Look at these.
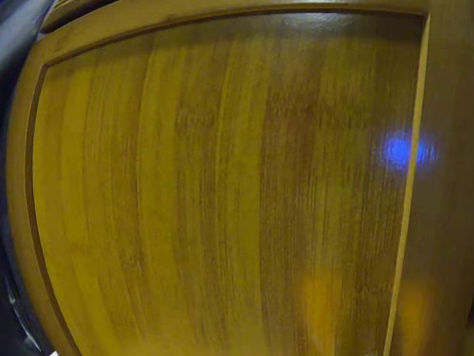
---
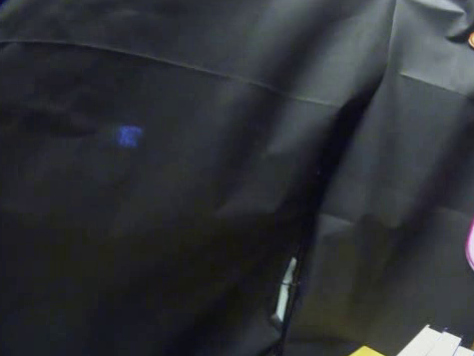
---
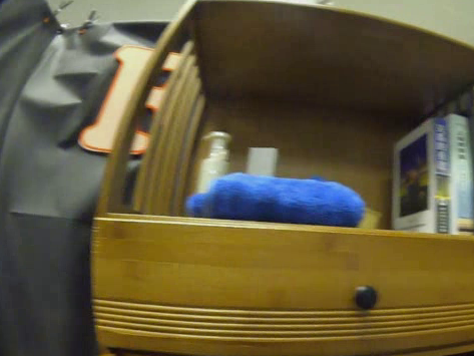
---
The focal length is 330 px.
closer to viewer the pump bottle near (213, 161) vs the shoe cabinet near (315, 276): The shoe cabinet
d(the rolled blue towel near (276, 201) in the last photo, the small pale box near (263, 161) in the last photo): 28.3cm
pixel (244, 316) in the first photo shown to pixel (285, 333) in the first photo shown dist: 2.0cm
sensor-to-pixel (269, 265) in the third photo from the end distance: 11.8cm
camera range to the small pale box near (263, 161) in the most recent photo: 59.9cm
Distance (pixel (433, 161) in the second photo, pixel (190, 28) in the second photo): 51.0cm
